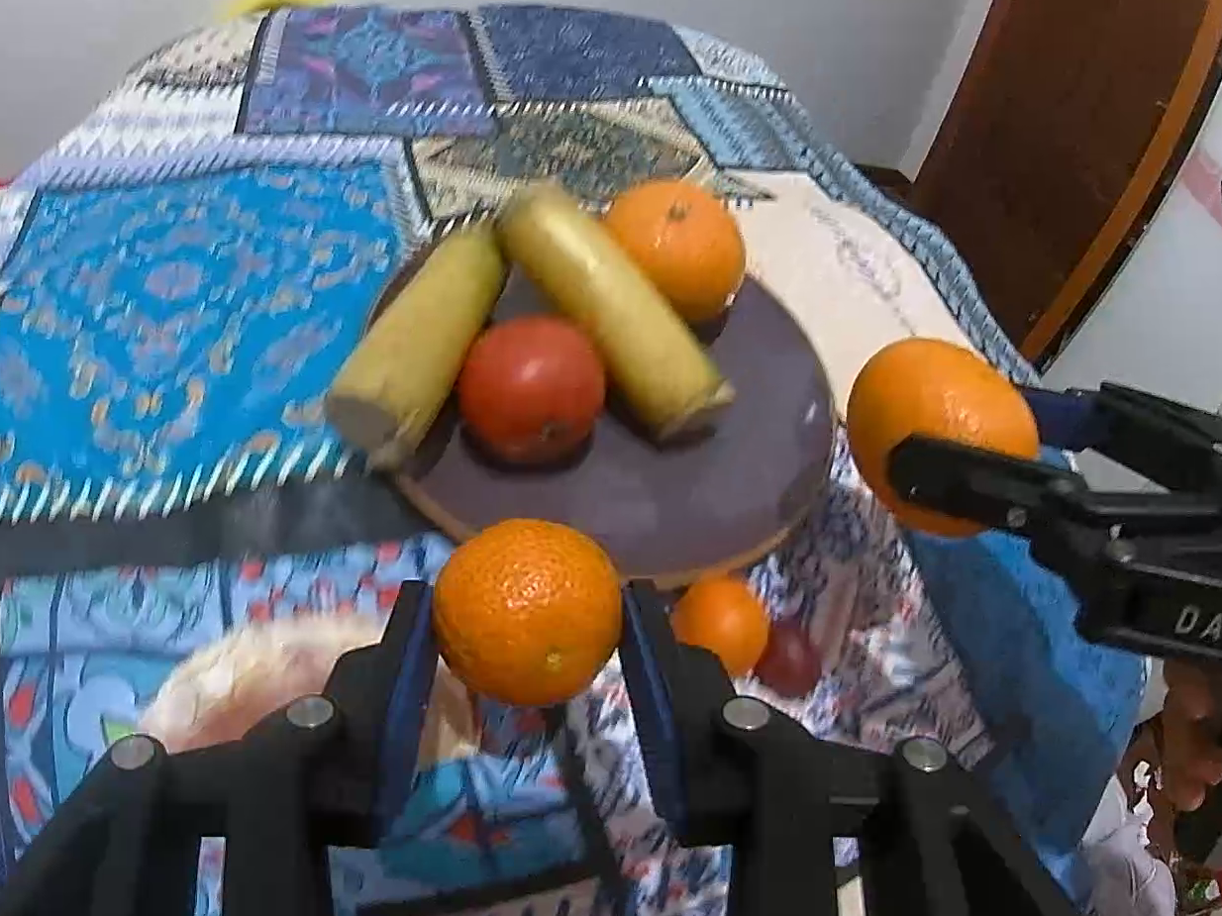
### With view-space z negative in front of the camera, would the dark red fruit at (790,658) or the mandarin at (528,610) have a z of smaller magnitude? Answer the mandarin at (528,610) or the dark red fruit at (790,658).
the mandarin

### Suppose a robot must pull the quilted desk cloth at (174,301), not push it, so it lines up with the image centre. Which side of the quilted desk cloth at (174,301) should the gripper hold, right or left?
right

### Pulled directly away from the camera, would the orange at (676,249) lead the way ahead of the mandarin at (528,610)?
yes

